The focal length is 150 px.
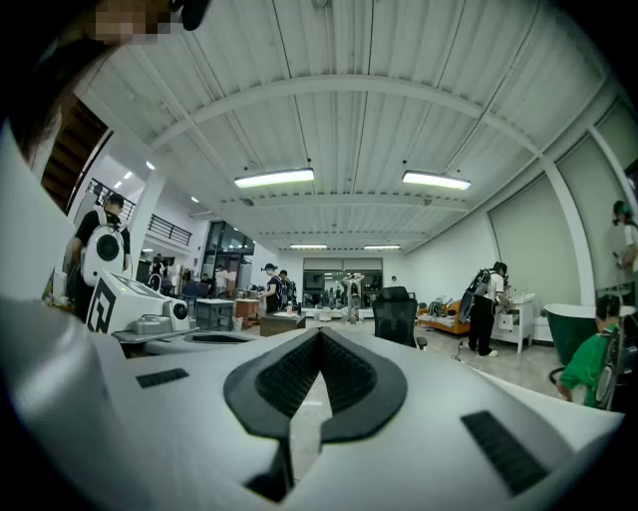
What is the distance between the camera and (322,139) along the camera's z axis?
1690mm

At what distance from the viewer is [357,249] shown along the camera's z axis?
5.823 metres

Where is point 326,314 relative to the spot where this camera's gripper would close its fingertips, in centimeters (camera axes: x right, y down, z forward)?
(21.3, 235.1, 554.9)

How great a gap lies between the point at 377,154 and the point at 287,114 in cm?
130.6

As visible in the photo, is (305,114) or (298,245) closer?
(305,114)

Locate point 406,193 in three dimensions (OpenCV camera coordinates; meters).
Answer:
(1.674, -1.191, 2.624)

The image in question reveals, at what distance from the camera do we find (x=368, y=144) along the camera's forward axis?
1714 millimetres

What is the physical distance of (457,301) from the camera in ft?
9.508

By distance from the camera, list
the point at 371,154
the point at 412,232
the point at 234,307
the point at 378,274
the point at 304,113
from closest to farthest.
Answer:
the point at 304,113
the point at 371,154
the point at 234,307
the point at 412,232
the point at 378,274

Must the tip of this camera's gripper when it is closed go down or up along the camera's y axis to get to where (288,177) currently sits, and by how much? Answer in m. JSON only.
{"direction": "up", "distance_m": 1.125}

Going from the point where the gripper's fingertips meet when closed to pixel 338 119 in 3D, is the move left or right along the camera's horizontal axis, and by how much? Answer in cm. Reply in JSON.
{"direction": "right", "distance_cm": 20.7}

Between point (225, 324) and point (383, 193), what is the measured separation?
14.762 ft

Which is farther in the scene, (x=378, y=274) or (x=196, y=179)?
(x=378, y=274)

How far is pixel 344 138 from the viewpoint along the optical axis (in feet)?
5.440

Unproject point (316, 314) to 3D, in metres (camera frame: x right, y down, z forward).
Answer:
(-0.188, 2.447, 5.755)

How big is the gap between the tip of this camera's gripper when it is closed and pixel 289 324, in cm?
187.6

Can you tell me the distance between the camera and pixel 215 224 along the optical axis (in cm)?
606.1

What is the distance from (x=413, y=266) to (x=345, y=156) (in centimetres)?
510.7

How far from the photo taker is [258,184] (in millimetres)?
2070

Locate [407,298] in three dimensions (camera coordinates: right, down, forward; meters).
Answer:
(0.985, 0.520, 1.552)

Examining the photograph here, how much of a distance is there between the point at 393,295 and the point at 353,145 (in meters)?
2.014

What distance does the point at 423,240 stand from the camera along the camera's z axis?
14.338ft

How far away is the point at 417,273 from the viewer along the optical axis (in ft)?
16.631

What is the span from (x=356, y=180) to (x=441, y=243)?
3423mm

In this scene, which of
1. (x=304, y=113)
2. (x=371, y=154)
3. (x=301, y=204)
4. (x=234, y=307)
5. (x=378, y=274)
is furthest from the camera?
(x=378, y=274)

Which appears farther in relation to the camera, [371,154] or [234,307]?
[234,307]

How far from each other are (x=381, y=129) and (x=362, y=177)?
35.85 inches
